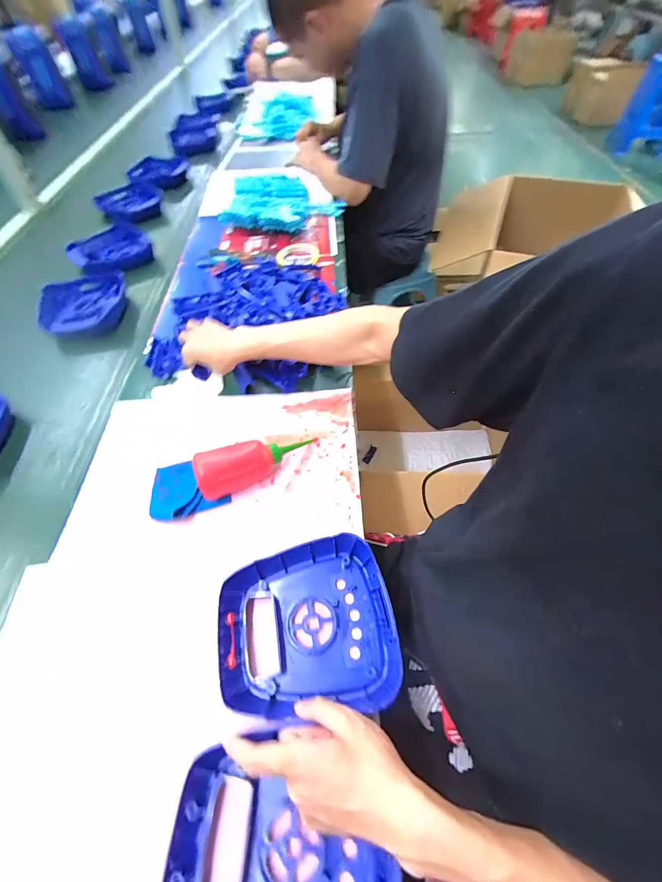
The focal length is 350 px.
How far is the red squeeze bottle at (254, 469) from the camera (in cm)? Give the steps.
Endpoints: (193, 471), (317, 439)
Physical size ≈ 17.9 cm
Apparent size = √((317 − 193)² + (471 − 439)²) = 128 px
Depth = focal length × physical size ÷ apparent size = 350 × 17.9 ÷ 128 = 48.9 cm
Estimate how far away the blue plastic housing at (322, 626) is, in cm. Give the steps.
Endpoints: (293, 547), (293, 717)
Physical size ≈ 18.7 cm
Apparent size = 717 − 547 = 170 px
Depth = focal length × physical size ÷ apparent size = 350 × 18.7 ÷ 170 = 38.5 cm
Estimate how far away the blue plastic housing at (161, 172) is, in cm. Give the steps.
Endpoints: (126, 174), (187, 174)
Physical size ≈ 18.9 cm
Apparent size = 187 − 126 = 61 px
Depth = focal length × physical size ÷ apparent size = 350 × 18.9 ÷ 61 = 108.4 cm
